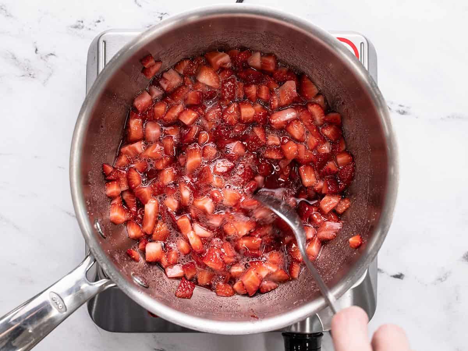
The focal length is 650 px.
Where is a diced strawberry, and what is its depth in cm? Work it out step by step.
Pixel: (150, 215)
Opposite edges: (146, 233), (153, 198)
Size in pixels = sqrt((153 - 146)**2 + (233 - 198)**2) = 36 px
True size ~ 2.5 cm
Depth = focal length * true size / size in pixels = 650 * 2.5 / 36 = 45.1 cm
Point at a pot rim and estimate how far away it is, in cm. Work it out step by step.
Pixel: (208, 322)
Opposite edges: (224, 334), (240, 4)
Size in pixels = sqrt((240 - 224)**2 + (334 - 4)**2) = 330 px
True size ~ 20.5 cm
Depth = focal length * true size / size in pixels = 650 * 20.5 / 330 = 40.4 cm
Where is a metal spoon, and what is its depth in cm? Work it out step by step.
Pixel: (299, 238)
Opposite edges: (261, 192), (336, 312)
Size in pixels = sqrt((336 - 261)**2 + (312 - 192)**2) = 142 px
True size ~ 9.7 cm
Depth = focal length * true size / size in pixels = 650 * 9.7 / 142 = 44.4 cm
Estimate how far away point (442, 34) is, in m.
0.506
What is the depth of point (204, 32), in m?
0.432
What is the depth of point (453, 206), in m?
0.503
